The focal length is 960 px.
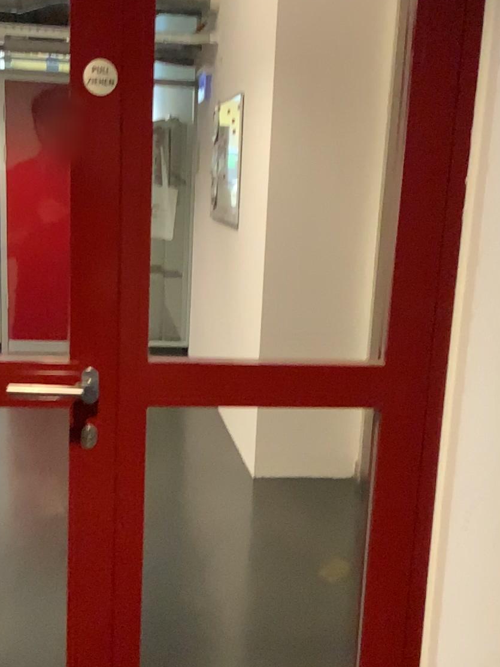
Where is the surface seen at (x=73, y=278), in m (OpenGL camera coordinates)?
(-0.33, 0.10, -1.80)

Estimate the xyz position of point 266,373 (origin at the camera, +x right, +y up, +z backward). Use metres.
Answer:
(0.03, -0.08, -1.96)

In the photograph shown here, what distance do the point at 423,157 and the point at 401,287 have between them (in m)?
0.26

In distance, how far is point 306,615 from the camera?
323 centimetres

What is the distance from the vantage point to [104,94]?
1735 millimetres

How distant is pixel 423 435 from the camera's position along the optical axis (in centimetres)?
195

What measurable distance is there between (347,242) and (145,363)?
2.84 metres

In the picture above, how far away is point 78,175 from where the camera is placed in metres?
1.77

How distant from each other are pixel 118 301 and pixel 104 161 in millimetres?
255

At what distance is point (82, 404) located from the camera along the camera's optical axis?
184 centimetres

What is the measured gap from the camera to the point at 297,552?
377 cm

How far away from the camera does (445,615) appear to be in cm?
198

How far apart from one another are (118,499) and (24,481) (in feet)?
8.91

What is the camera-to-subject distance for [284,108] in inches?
178

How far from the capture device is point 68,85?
1.74 metres

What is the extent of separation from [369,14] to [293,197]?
2.88ft

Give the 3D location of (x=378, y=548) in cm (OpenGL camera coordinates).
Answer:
(27, -45, -198)
